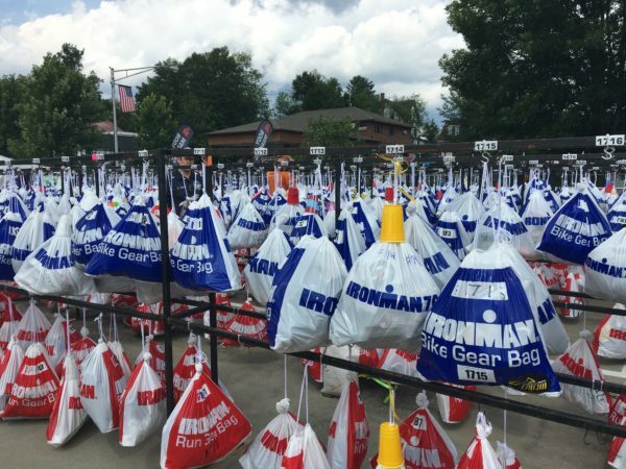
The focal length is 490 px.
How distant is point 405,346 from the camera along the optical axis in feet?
6.80

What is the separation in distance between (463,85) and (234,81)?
50.7 m

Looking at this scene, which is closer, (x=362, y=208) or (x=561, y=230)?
(x=561, y=230)

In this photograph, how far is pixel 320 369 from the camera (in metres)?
4.58

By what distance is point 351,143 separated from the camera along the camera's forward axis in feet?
114

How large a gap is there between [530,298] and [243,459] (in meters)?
2.05

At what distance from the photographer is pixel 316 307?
219 centimetres

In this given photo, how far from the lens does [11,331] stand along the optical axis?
4672mm

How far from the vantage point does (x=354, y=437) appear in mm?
2732

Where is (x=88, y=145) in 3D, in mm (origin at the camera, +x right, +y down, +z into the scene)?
(-12048, -4780, 26172)

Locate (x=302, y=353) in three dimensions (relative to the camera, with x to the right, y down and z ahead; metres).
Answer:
(-0.06, 0.62, 2.55)

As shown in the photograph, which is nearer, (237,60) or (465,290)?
(465,290)

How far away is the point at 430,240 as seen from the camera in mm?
2453

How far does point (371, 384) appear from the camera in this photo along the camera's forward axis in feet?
15.0

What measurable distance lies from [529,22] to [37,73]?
76.5 feet

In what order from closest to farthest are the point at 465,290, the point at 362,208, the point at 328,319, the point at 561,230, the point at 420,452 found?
the point at 465,290, the point at 328,319, the point at 420,452, the point at 561,230, the point at 362,208

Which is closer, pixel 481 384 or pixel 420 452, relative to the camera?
pixel 481 384

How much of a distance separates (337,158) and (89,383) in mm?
2397

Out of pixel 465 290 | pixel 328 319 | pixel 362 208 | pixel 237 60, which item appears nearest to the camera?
pixel 465 290

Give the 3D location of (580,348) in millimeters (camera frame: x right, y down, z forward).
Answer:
(2068, 883, 3773)

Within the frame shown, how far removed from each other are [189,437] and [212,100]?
220 ft

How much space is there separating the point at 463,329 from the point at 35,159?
4338 mm

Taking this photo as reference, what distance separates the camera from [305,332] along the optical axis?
2.19 meters
